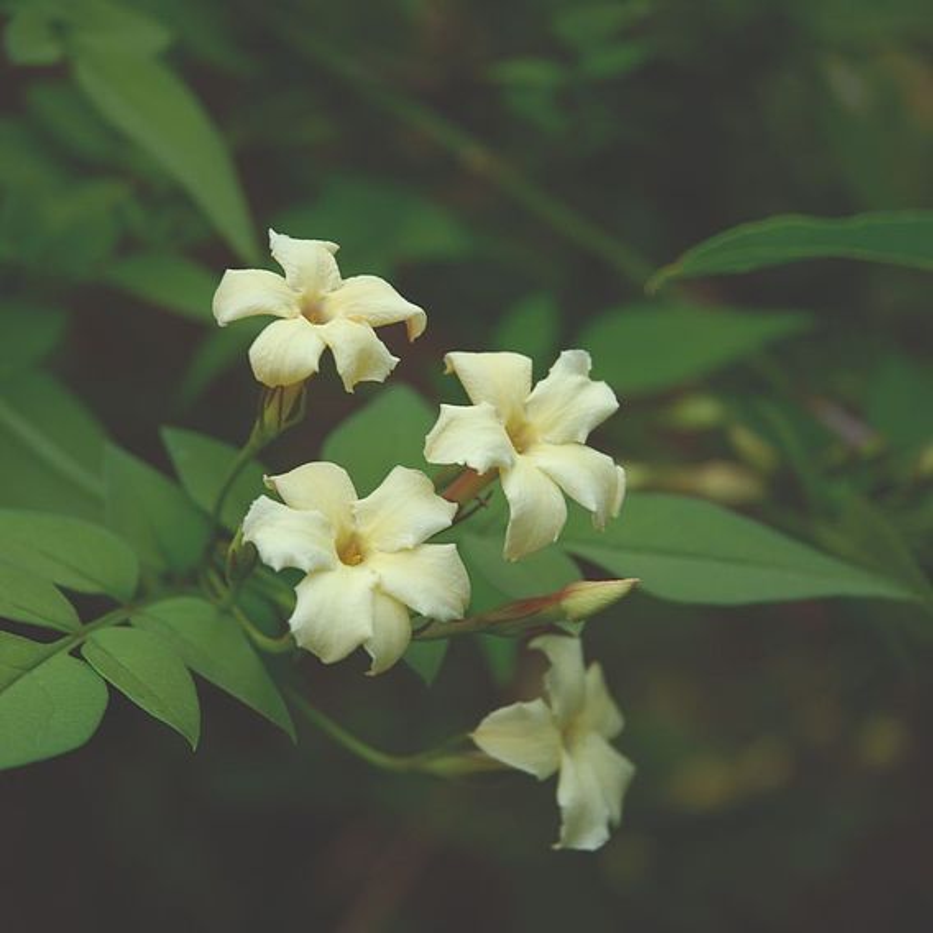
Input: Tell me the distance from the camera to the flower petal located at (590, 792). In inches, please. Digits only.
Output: 9.0
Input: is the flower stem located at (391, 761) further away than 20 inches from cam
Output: no
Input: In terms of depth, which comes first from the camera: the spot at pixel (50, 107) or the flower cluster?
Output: flower cluster
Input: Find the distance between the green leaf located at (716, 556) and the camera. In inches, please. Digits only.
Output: 9.4
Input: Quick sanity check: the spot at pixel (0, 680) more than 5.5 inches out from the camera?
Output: yes
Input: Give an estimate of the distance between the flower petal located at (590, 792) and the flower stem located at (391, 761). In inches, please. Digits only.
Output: 0.9
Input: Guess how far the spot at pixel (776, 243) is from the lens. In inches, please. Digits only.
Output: 9.2
